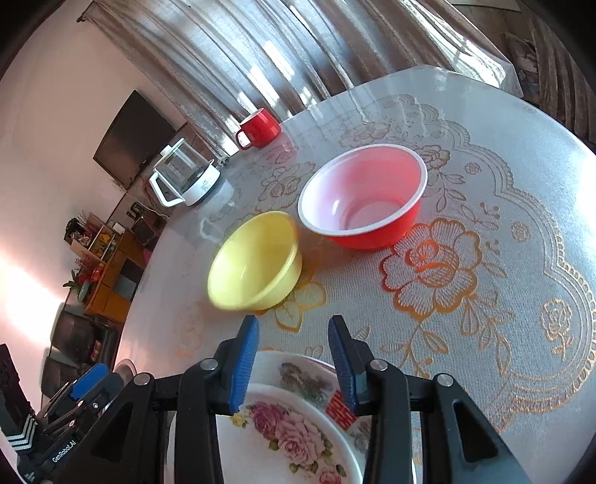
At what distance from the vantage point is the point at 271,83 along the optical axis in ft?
4.131

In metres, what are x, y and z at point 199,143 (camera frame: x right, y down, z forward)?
(-0.801, -1.007, 1.669)

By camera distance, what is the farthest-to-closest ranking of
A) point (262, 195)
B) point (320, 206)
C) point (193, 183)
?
point (193, 183) > point (262, 195) > point (320, 206)

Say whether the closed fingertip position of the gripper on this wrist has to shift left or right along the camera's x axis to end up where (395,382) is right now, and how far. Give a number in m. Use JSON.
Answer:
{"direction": "right", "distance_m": 0.034}

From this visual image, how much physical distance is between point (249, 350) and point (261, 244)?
179mm

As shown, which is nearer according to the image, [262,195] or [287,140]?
[262,195]

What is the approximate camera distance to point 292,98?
1.342m

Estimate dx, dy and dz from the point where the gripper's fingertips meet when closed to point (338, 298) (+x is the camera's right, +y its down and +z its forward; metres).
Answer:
(0.037, -0.004, 0.062)

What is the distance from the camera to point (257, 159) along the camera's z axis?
508mm

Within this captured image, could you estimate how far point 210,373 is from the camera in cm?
7.2

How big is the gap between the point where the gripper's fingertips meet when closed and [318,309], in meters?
0.071

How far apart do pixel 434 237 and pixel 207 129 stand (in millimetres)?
1872

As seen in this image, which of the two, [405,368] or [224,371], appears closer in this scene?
[224,371]

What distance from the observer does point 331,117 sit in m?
0.433

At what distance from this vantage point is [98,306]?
1.826 m

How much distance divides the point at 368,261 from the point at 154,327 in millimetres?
376

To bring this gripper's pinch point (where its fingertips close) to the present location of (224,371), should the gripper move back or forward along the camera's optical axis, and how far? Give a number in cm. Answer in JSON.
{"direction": "back", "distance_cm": 5.3}

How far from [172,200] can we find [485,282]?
668 mm

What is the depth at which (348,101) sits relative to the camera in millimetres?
447

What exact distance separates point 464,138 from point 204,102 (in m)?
1.790

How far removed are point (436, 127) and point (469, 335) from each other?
0.283 metres

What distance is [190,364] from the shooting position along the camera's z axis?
9.64 inches

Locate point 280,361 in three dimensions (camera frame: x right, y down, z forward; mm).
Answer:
(-8, 66, 140)

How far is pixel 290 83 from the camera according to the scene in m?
1.237

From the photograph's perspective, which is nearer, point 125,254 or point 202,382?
point 202,382

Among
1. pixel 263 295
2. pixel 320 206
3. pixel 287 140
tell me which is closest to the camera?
pixel 263 295

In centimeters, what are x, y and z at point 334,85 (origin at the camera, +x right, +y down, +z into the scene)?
(29.5, -124.3, 125.7)
